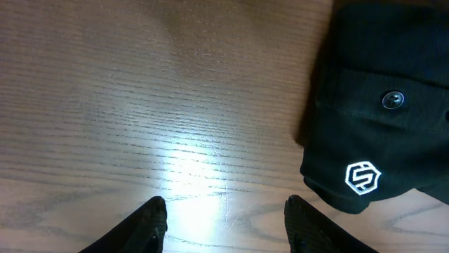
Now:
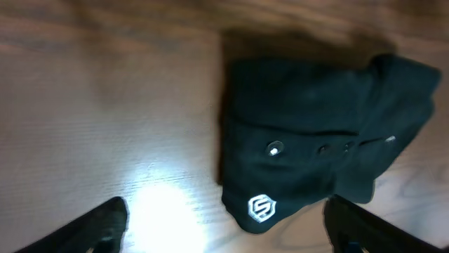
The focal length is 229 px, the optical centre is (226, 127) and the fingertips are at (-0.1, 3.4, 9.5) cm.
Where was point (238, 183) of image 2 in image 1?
[331, 145]
